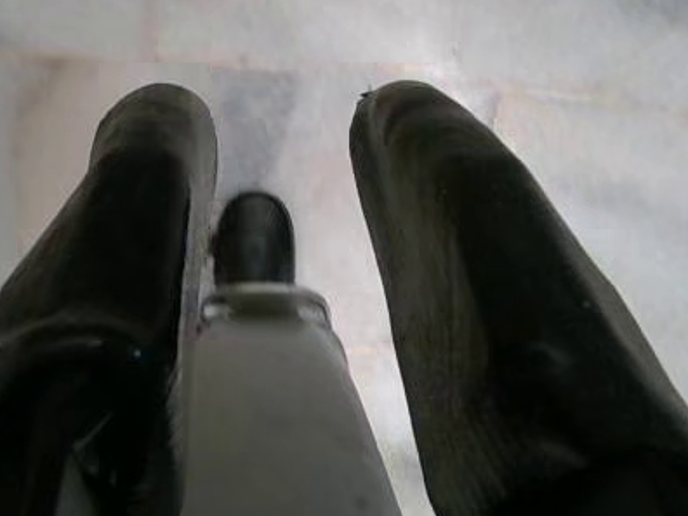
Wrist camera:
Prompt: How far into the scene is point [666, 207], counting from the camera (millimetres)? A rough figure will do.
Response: 696

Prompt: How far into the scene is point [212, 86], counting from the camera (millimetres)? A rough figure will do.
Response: 627

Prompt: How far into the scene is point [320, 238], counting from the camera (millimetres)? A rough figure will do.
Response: 662

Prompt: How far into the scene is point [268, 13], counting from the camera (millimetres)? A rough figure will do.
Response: 621

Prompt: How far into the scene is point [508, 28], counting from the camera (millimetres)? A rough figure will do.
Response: 648

